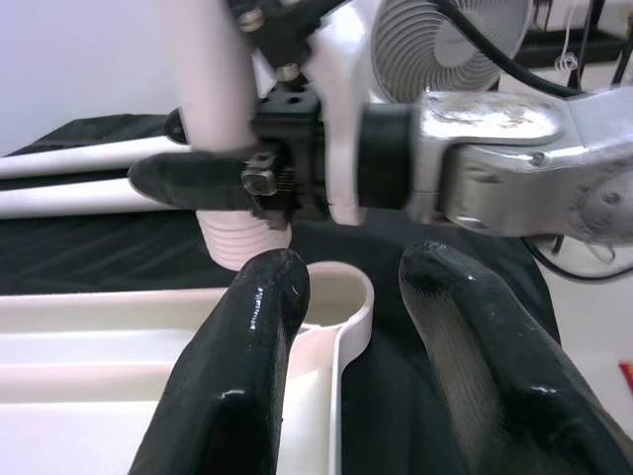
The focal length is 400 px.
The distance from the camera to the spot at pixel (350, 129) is 149 millimeters.
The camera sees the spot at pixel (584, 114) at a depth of 150 millimeters.
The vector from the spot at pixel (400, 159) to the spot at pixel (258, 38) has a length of 67 millimeters.
